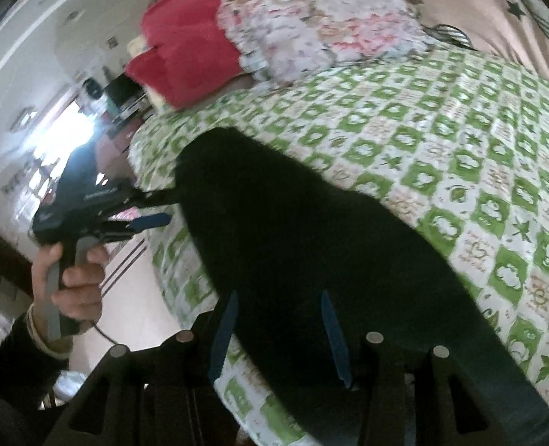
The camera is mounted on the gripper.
the camera and pixel (478, 257) less than 24cm apart? (Y/N)
Y

From this vantage point, how far off is the red cushion @ (190, 55), in centimeters? No need to be exact.
37cm.

Pixel (315, 89) and pixel (380, 264): which one is nearer to the camera?
Pixel (380, 264).

Along the viewing direction, how far away is the pants @ (300, 255), in centimeters? No need to be exact.
Depth: 19cm.

between the pale floor @ (129, 285) and pixel (430, 245) which is further from camera
The pale floor @ (129, 285), it's more distant.

